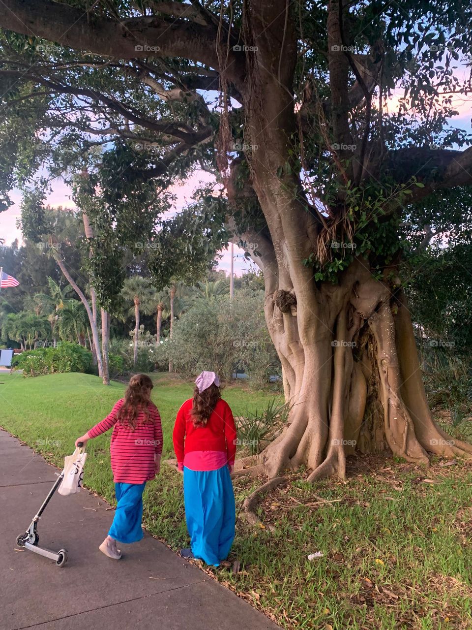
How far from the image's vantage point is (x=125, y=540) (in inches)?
171

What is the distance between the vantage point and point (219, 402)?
4395mm

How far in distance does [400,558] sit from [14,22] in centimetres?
710

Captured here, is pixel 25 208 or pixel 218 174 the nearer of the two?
pixel 218 174

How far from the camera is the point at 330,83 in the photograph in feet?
24.7

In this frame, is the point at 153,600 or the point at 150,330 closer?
the point at 153,600

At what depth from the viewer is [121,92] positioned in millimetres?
10922

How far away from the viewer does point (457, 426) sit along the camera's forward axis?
30.3 feet

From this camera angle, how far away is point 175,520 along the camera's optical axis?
5301 mm

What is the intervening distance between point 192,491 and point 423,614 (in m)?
1.95

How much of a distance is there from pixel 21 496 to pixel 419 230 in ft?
29.4

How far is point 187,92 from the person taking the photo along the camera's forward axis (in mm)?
8984

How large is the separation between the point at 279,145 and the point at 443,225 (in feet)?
17.3

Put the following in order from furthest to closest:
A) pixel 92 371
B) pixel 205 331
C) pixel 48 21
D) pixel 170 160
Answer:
pixel 92 371, pixel 205 331, pixel 170 160, pixel 48 21

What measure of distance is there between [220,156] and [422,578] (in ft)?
18.9

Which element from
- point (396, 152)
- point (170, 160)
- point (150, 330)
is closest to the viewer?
point (396, 152)

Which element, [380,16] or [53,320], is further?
[53,320]

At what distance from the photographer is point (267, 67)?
6520 mm

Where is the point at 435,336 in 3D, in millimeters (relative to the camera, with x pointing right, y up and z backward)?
(4652, -498, -11625)

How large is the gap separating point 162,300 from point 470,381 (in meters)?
24.2

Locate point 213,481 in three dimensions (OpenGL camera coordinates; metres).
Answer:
(-0.20, -1.43, -4.29)

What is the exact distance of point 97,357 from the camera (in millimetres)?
25125

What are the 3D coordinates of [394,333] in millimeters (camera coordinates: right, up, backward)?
(2461, -287, -7777)
